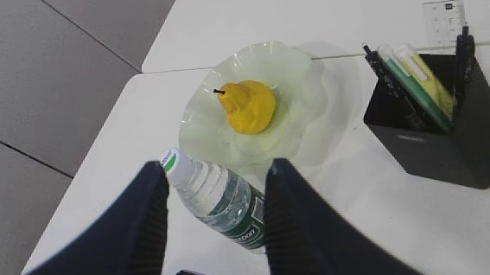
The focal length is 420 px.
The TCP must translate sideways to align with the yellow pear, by 5cm right.
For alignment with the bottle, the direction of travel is right.
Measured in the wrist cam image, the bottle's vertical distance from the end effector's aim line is 19cm down.
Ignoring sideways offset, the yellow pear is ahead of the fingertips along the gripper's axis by 39cm.
